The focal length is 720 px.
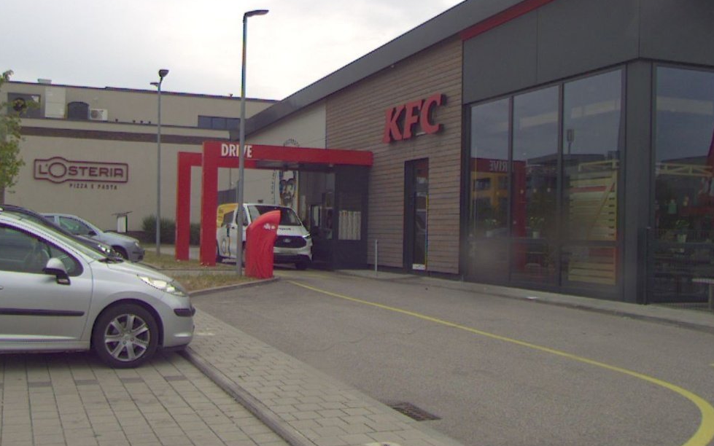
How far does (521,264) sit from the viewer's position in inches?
945

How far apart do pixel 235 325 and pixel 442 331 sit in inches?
104

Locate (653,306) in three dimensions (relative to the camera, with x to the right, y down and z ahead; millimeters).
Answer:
(4517, 1240, 12169)

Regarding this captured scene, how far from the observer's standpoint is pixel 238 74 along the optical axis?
16023 millimetres

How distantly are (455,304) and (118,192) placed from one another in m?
33.6

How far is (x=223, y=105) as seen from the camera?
158 feet

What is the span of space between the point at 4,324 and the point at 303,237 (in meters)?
14.9

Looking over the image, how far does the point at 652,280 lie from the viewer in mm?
13084

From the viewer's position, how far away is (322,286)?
1445cm

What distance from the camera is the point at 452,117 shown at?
18.0 meters

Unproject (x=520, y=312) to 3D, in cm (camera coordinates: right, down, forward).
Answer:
(243, 131, 1157)

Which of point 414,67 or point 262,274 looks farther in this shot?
point 414,67

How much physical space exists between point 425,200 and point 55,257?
13.4 meters

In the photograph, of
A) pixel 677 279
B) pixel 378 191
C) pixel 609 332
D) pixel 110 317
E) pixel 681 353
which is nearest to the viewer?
pixel 110 317

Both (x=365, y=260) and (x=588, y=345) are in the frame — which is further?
(x=365, y=260)

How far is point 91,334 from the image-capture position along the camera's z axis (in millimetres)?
6387

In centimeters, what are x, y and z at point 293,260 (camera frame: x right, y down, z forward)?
(-194, 108, 2159)

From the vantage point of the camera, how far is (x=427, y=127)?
18602 mm

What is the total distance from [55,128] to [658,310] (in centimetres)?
3654

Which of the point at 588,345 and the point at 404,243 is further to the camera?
the point at 404,243

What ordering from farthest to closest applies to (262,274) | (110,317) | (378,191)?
(378,191), (262,274), (110,317)

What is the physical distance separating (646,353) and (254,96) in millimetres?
43386

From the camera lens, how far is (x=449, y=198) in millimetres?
18068
